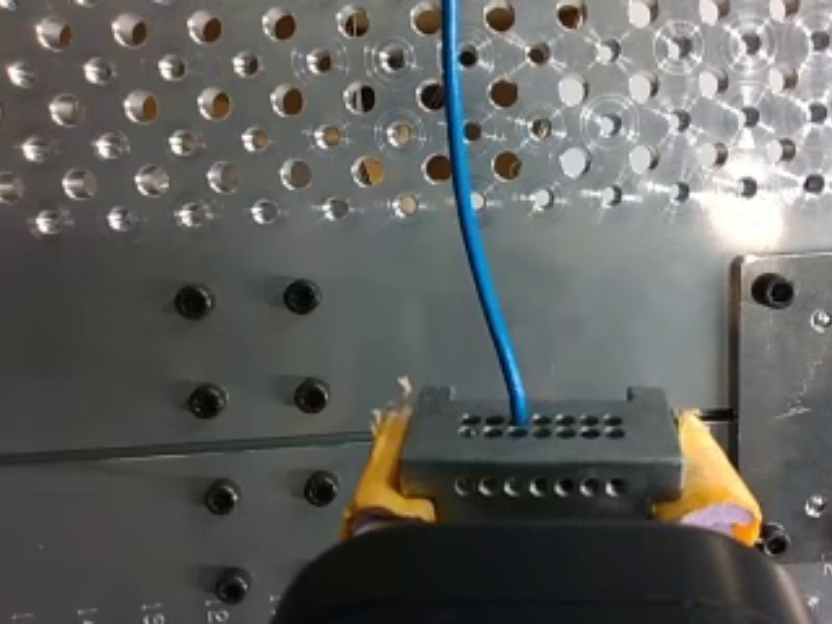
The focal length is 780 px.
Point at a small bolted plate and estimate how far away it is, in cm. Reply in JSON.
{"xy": [817, 401], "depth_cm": 24.4}
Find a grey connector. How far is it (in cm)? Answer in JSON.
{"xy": [542, 440], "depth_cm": 11.6}
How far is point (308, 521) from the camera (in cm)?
24.6
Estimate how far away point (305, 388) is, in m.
0.234
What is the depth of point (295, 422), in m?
0.239
